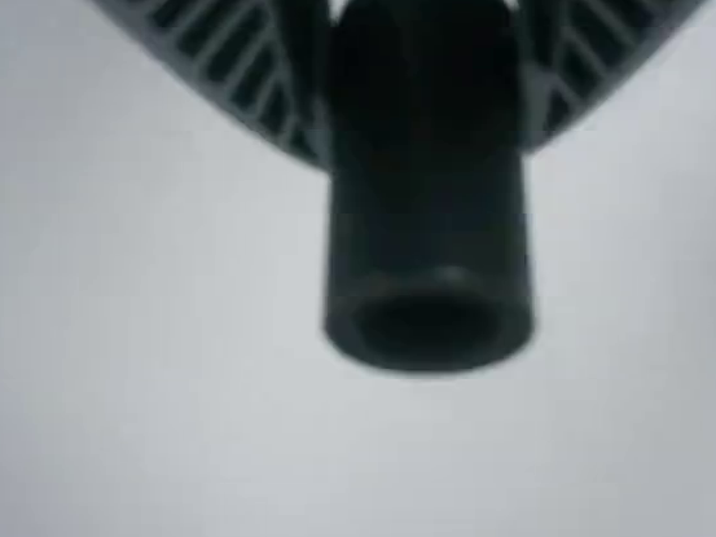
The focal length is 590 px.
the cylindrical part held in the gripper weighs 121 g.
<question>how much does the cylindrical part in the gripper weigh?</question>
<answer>it weighs 121 g.</answer>
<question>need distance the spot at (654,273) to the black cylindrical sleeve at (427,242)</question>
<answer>~243 mm.</answer>
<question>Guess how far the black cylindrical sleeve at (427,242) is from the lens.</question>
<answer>~83 mm.</answer>
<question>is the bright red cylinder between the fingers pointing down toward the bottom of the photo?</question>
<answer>it does point toward the bottom, but the cylinder is black or very dark, not bright red.</answer>
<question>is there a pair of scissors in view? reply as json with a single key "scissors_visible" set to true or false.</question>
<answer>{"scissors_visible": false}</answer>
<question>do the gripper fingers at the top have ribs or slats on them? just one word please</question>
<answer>yes</answer>
